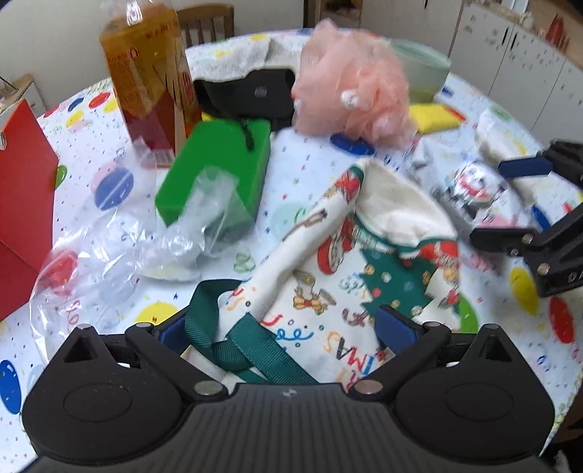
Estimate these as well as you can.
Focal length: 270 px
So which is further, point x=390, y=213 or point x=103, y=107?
point x=103, y=107
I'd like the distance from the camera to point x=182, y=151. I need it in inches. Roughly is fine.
8 inches
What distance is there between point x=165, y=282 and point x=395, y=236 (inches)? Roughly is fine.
6 inches
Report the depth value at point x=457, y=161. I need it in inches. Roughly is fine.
8 inches
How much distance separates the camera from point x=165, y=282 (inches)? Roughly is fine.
7 inches
